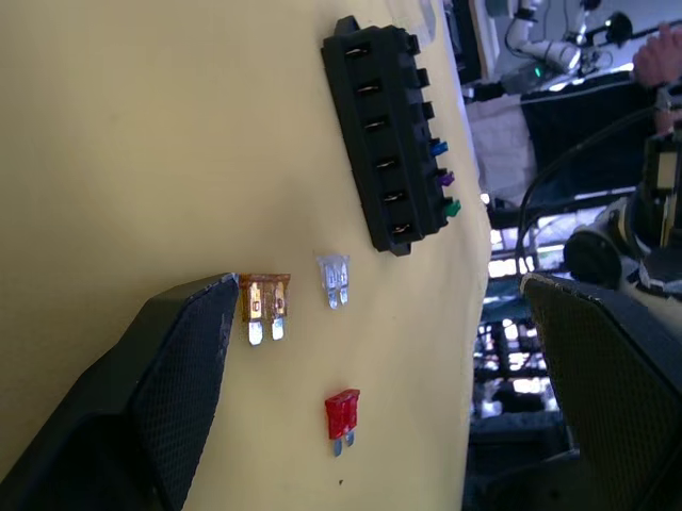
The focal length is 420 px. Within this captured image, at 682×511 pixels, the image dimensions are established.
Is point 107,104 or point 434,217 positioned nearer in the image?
point 107,104

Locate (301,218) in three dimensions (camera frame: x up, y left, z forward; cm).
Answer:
(1.2, 1.3, 14.1)

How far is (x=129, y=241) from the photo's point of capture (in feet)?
0.272

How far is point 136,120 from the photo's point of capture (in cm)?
8.8

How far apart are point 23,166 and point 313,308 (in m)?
0.088

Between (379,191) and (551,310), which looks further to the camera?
(379,191)

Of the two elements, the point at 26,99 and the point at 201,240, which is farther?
the point at 201,240

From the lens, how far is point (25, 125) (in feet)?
0.227

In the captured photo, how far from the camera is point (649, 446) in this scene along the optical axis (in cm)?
6.2

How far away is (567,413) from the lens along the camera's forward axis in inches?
3.29

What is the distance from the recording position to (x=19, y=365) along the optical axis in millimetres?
66

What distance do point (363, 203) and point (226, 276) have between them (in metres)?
0.123

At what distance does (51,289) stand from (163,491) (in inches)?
1.48

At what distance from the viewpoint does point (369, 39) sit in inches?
7.06

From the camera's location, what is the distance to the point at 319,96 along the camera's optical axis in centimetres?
17.9

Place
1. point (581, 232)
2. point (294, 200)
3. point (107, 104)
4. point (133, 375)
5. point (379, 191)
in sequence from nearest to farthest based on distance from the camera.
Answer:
1. point (133, 375)
2. point (107, 104)
3. point (294, 200)
4. point (379, 191)
5. point (581, 232)

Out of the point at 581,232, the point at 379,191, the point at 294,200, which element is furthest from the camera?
the point at 581,232

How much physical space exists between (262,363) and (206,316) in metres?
0.039

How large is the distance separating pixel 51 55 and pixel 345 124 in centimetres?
13.1

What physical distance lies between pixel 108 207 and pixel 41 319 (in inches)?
0.91

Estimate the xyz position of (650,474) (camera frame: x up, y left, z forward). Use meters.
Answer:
(-0.033, -0.046, 0.062)

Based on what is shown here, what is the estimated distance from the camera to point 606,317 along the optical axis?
0.232ft

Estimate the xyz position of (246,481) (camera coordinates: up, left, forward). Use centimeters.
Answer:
(-5.2, 2.2, 9.6)
